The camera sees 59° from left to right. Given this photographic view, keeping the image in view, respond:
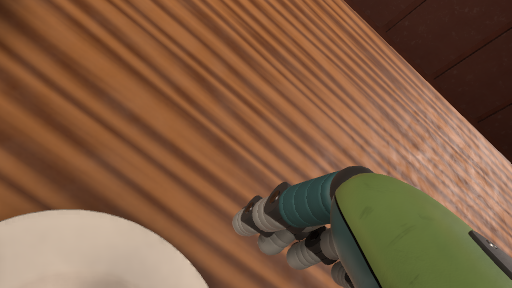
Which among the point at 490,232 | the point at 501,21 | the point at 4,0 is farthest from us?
the point at 501,21

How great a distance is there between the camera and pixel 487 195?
40.51 inches

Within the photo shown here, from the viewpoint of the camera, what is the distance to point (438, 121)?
1064 millimetres

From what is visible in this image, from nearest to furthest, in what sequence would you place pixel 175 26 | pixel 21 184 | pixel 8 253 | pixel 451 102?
pixel 8 253
pixel 21 184
pixel 175 26
pixel 451 102

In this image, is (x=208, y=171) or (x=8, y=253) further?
(x=208, y=171)

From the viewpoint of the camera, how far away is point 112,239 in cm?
39.9

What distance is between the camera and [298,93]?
0.742 m

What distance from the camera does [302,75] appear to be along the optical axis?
0.779 meters

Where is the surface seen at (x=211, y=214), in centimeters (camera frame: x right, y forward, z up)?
(-5.0, 50.6, -8.0)

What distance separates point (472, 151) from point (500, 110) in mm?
2442

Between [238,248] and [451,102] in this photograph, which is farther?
[451,102]

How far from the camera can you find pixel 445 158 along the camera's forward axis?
3.228 feet

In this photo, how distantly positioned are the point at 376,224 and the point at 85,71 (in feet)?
1.486

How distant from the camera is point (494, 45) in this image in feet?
9.547

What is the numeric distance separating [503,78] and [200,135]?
120.79 inches

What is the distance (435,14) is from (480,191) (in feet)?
7.157

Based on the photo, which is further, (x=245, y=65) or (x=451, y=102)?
(x=451, y=102)

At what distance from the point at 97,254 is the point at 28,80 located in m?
0.191

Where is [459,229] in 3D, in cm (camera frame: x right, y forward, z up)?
(4.8, 10.6, -2.0)

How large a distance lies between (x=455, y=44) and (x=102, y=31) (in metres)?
2.908

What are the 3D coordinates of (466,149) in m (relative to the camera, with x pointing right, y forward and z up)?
(0.511, 1.088, -0.013)

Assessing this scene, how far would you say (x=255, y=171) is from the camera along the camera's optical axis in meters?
0.586

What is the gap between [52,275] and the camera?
0.358 meters
